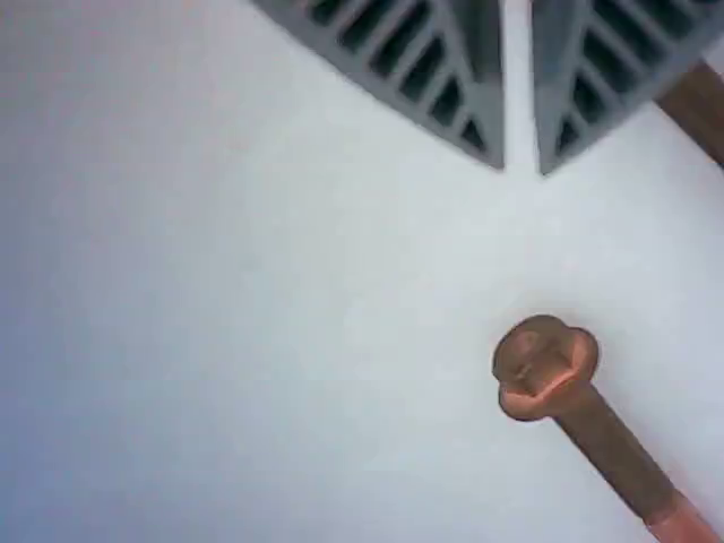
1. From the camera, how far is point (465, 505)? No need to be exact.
7 inches
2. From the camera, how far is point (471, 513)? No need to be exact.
7 inches
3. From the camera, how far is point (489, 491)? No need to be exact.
8 inches
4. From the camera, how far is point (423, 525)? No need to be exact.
7 inches
